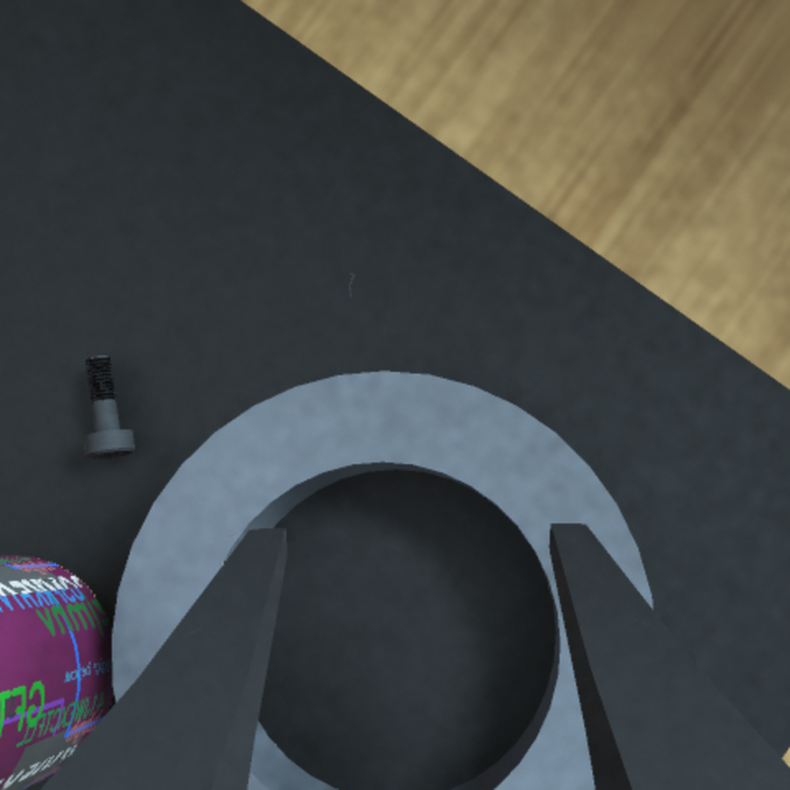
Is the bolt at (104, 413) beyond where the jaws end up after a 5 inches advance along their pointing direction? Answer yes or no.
No.
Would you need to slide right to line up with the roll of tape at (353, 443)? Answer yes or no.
No.
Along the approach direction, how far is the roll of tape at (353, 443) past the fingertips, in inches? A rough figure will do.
2
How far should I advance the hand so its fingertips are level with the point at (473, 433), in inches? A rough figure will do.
2
